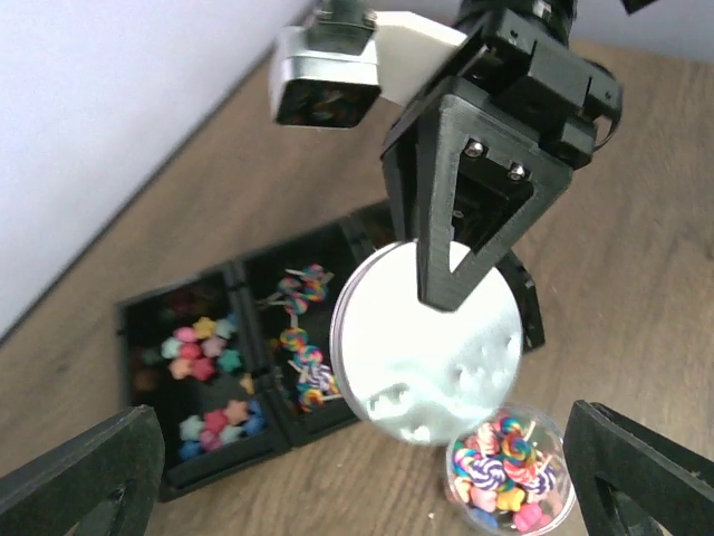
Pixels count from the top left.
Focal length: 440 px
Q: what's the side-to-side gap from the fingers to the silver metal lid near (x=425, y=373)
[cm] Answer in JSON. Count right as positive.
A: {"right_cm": 2.6}
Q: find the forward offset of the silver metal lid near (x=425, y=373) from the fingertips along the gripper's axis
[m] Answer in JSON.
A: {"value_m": 0.075}
